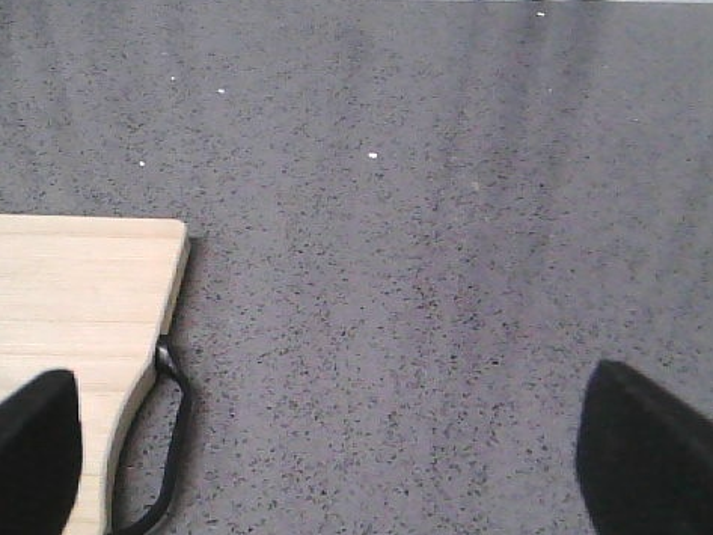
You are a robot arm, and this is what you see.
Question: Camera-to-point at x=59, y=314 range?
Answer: 36.6 centimetres.

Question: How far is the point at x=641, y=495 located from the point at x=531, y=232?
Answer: 35.6 centimetres.

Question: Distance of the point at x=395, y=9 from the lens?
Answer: 65.9 centimetres.

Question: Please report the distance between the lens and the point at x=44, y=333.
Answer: 35.7 centimetres.

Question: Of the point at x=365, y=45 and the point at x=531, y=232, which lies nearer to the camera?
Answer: The point at x=531, y=232.

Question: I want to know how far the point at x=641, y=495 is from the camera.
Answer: 10.1 centimetres.

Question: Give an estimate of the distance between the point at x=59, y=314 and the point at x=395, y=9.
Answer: 43.1 centimetres.

